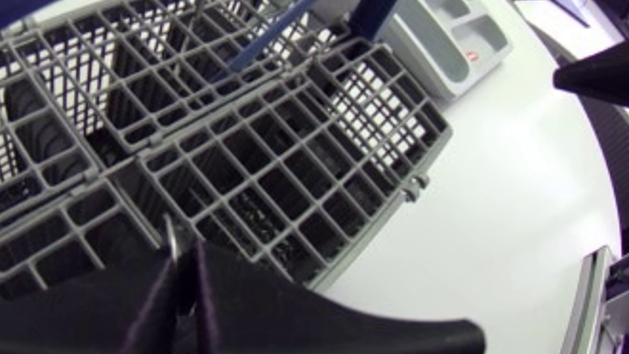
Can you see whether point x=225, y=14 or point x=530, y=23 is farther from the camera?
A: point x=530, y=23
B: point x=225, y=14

A

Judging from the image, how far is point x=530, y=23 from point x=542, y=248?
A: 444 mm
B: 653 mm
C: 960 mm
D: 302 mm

B

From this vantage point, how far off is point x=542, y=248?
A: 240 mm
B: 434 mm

B

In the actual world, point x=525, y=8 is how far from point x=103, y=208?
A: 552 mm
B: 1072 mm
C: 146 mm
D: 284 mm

B

